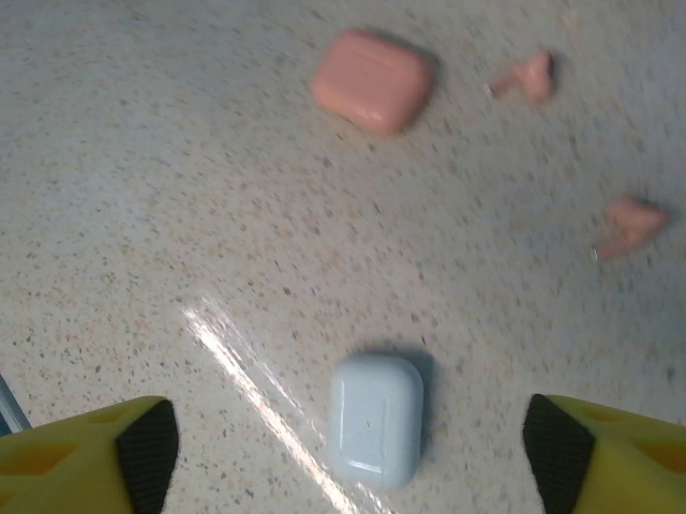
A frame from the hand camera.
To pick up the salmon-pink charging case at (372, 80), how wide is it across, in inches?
It measures about 2.3 inches.

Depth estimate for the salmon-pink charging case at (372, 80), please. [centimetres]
The camera is 20.9 centimetres from the salmon-pink charging case at (372, 80).

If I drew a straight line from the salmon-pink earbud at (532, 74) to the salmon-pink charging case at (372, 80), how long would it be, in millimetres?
~75 millimetres

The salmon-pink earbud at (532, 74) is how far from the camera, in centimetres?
It's 19.5 centimetres away.

